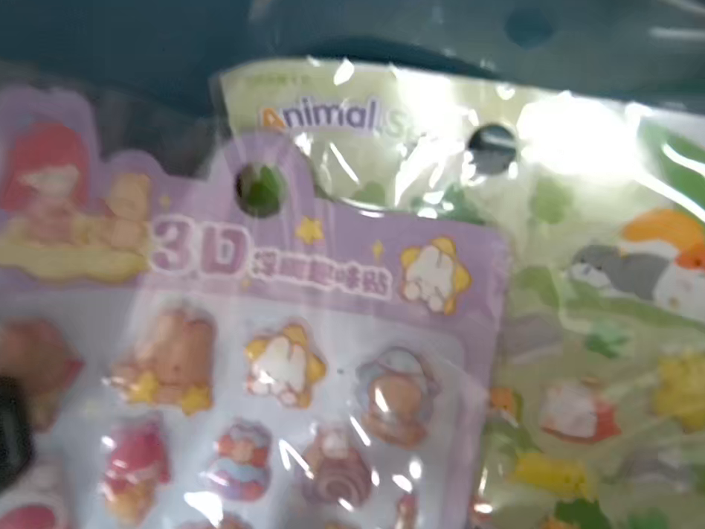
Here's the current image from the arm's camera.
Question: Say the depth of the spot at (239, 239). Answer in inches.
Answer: 3.8

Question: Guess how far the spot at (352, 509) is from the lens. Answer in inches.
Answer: 3.5

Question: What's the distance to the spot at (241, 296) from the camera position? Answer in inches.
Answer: 3.8

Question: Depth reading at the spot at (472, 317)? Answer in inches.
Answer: 3.4

